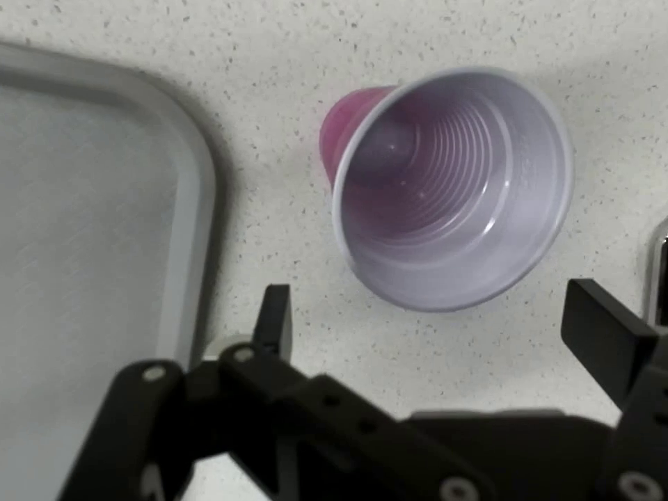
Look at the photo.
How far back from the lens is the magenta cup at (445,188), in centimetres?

Approximately 25.7 cm.

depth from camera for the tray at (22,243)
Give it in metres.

About 0.266 m.

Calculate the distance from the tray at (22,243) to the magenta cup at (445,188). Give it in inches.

8.7 in

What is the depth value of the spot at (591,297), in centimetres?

14.3 cm from the camera.

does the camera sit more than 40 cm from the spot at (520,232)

No

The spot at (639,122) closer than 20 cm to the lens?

No

